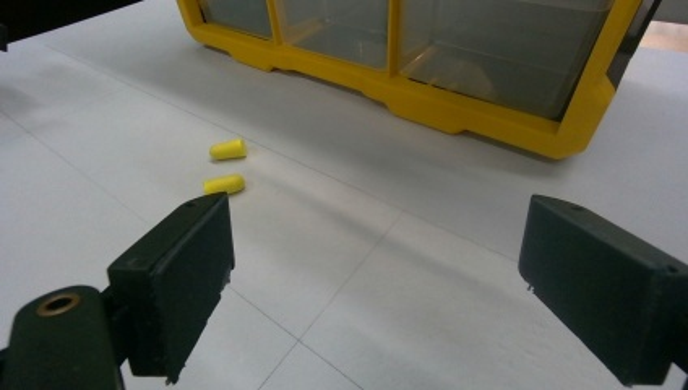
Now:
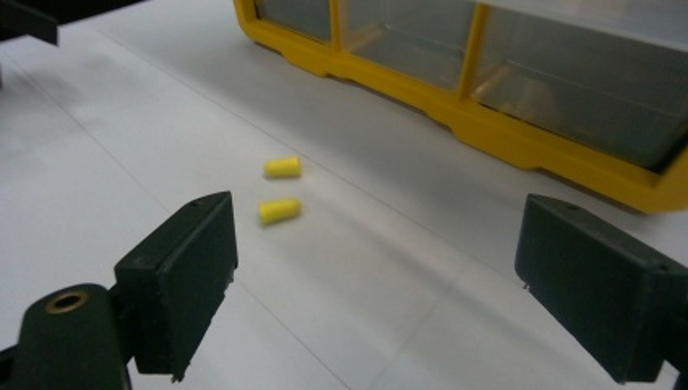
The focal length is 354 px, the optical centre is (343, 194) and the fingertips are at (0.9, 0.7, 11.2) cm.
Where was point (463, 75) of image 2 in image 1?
[389, 53]
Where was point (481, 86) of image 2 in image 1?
[409, 64]
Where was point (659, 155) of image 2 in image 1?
[560, 106]
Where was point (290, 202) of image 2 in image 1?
[234, 180]
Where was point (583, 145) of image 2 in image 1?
[499, 106]
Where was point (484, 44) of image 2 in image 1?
[406, 23]
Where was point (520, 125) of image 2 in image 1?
[445, 94]
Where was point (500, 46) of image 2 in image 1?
[425, 27]
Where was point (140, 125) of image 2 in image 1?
[89, 126]
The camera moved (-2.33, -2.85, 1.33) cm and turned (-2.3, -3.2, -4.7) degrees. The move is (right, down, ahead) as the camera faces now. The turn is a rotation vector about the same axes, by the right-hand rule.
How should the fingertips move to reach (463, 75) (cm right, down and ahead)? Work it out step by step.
In image 1: (389, 53)
Lens distortion: small
With the camera's turn undone = (389, 53) rotated by (2.3, 3.2, 4.7) degrees = (423, 40)
Disparity in x = 423 - 463 = -40 px
Pixels from centre = 423 - 343 = 80 px
Depth = (focal length * move right - pixels from centre * move ahead) / disparity = (354 * (-2.33) - 80 * 1.33) / (-40) = (-824.82 - 106.4) / (-40) = -931.22 / (-40) = 23.3 cm
Right of the camera = (x - centre x) * depth / focal length = (463 - 343) * 23.3 / 354 = 7.9 cm
Down from the camera = (y - centre y) * depth / focal length = (75 - 194) * 23.3 / 354 = -7.8 cm
From the fingertips = (right, down, depth) - fingertips = (7.9, -7.8, 23.3) - (0.9, 0.7, 11.2) = (7.0, -8.5, 12.1) cm
If I closed now, would that point be between the fingertips? no
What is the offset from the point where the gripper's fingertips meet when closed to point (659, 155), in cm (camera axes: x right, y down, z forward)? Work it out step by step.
In image 1: (560, 106)
Lens distortion: small
With the camera's turn undone = (560, 106) rotated by (2.3, 3.2, 4.7) degrees = (598, 107)
Disparity in x = 598 - 659 = -61 px
Pixels from centre = 598 - 343 = 255 px
Depth = (focal length * move right - pixels from centre * move ahead) / disparity = (354 * (-2.33) - 255 * 1.33) / (-61) = (-824.82 - 339.15) / (-61) = -1163.97 / (-61) = 19.1 cm
Right of the camera ≈ 17.3 cm
Down from the camera ≈ -2.1 cm
From the fingertips = (right, down, depth) - fingertips = (17.3, -2.1, 19.1) - (0.9, 0.7, 11.2) = (16.4, -2.8, 7.9) cm
If I closed now, would that point be between the fingertips? no
